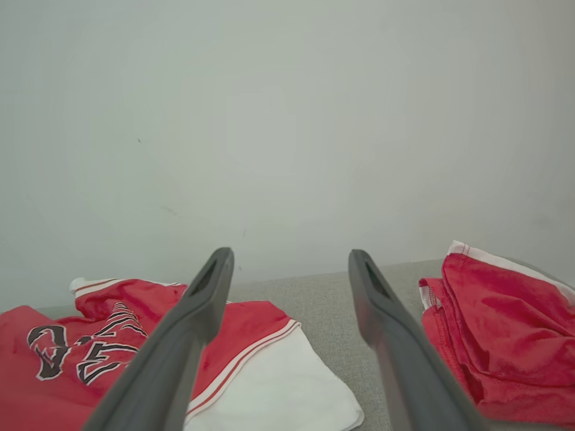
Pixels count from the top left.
the spot at pixel (162, 222) compared to the spot at pixel (308, 294), nearer: spot at pixel (308, 294)
depth of the spot at pixel (526, 219) (meters): 0.678
farther item, the spot at pixel (286, 103) vs the spot at pixel (375, 407): spot at pixel (286, 103)
the spot at pixel (159, 307) or the spot at pixel (521, 79) farther away: spot at pixel (521, 79)
